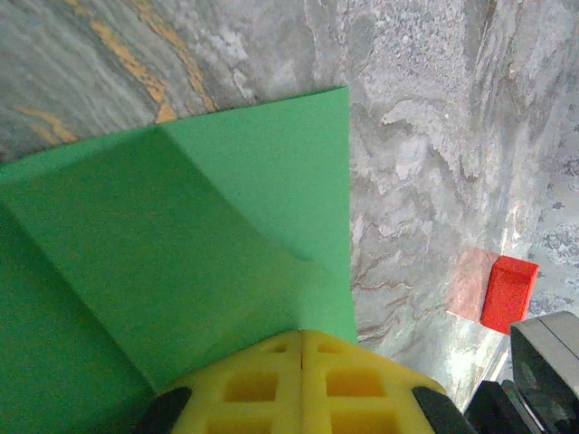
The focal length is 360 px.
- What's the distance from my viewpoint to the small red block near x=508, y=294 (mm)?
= 296
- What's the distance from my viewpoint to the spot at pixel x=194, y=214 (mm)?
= 61
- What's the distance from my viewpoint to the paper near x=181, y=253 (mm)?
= 61
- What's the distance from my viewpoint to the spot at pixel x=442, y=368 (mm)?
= 249
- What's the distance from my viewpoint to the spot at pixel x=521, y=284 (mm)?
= 288
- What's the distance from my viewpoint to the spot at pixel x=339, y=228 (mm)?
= 97
